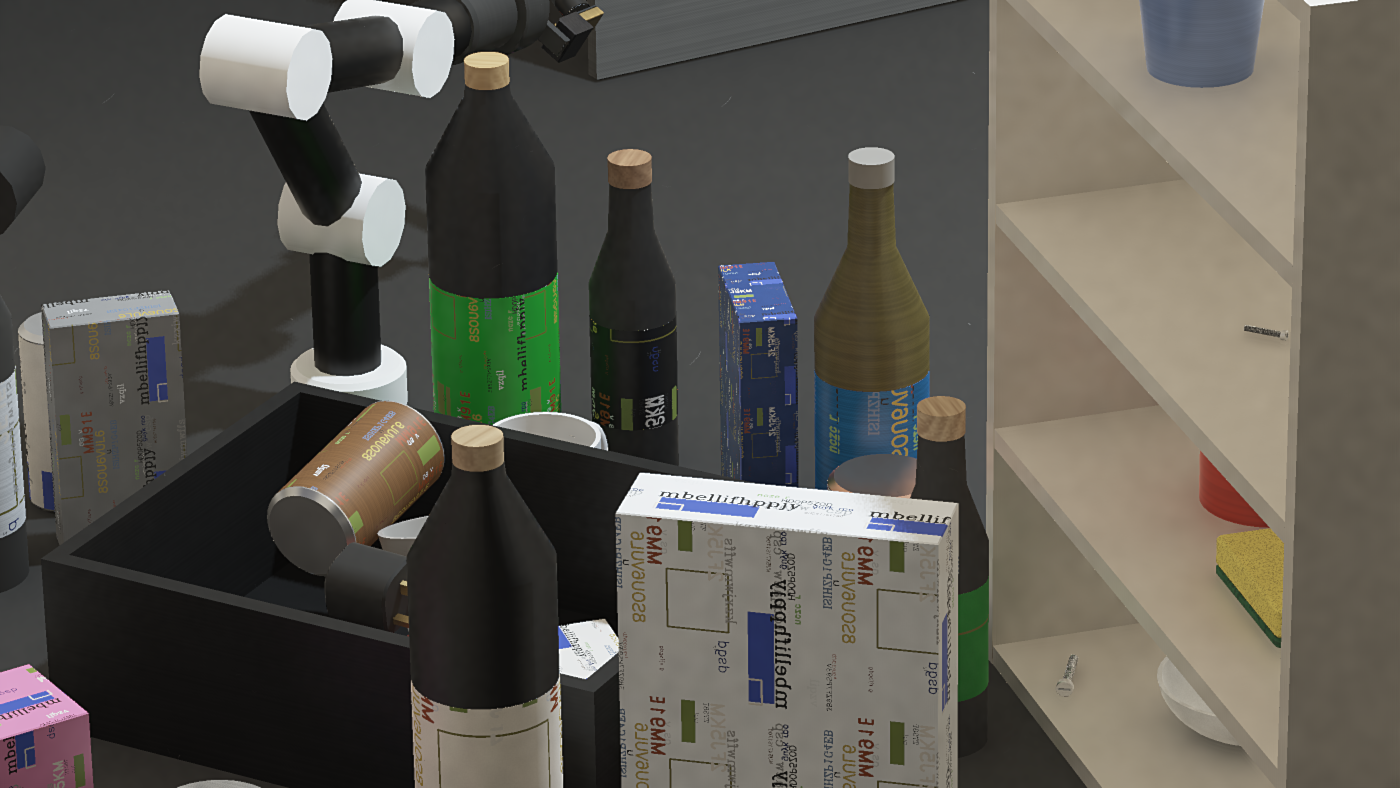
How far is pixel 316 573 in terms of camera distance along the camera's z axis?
12.255 ft

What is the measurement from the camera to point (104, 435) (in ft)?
12.80

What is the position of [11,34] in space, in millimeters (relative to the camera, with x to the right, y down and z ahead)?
(-571, -298, 4834)

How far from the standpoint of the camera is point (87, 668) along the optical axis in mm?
3685

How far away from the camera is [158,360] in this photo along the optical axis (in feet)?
12.76

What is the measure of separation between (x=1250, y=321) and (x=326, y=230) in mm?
836

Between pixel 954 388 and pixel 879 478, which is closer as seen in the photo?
pixel 879 478

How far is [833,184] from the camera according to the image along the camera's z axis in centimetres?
451.6

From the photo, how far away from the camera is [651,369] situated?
4.00m

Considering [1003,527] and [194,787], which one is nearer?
[194,787]

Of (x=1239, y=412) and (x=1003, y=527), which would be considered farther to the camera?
(x=1003, y=527)

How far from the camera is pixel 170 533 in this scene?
12.396ft

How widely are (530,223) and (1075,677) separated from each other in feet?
1.65

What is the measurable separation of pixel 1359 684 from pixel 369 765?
0.67 m

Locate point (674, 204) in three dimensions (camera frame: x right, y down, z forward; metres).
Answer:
(-0.020, -0.146, 4.484)

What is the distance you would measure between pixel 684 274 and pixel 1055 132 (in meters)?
0.77

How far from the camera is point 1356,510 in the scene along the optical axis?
10.570 feet
